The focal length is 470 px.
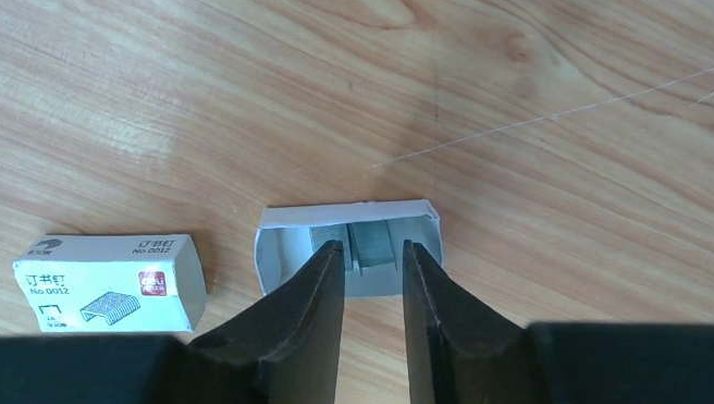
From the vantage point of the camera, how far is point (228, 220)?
0.527ft

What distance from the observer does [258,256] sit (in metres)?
0.159

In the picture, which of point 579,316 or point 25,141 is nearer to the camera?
point 25,141

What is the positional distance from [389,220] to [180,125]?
0.238 feet

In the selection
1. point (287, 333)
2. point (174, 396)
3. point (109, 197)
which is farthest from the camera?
point (109, 197)

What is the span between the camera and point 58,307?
15.8 cm

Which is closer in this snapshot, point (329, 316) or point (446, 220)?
point (329, 316)

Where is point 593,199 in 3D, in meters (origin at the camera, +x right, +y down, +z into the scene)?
(0.080, -0.001, 0.155)

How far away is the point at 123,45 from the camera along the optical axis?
0.134m

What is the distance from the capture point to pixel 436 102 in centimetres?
14.0

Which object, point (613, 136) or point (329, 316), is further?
point (613, 136)

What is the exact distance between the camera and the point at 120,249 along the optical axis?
0.154 metres

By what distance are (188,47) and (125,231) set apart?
6.9 cm

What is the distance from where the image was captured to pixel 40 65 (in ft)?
0.451

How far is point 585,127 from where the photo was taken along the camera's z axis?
0.143 meters

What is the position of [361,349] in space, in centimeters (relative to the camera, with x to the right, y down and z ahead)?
(0.2, 5.9, 18.7)

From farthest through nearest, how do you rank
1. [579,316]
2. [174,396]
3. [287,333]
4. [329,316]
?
[579,316] > [329,316] > [287,333] > [174,396]

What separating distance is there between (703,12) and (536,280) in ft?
0.324

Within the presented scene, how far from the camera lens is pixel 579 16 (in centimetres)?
12.8

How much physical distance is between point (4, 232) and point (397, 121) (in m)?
0.140

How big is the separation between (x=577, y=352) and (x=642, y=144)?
0.139 m

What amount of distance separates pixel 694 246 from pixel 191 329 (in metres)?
0.180

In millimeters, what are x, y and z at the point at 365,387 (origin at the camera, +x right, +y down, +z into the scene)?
(4, 78, 197)
